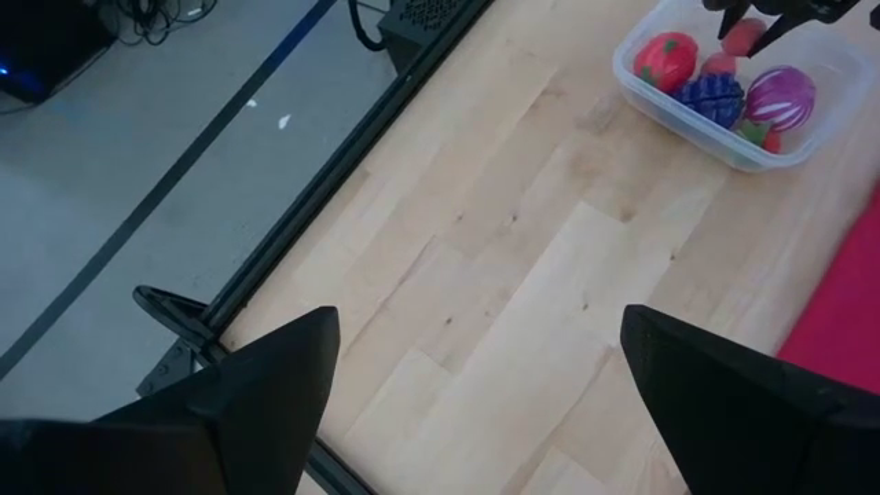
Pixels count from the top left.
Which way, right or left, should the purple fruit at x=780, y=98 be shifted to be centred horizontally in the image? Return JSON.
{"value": "left"}
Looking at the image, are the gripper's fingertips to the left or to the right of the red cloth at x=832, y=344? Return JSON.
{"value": "left"}
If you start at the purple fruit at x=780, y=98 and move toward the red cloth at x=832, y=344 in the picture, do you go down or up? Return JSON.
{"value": "down"}
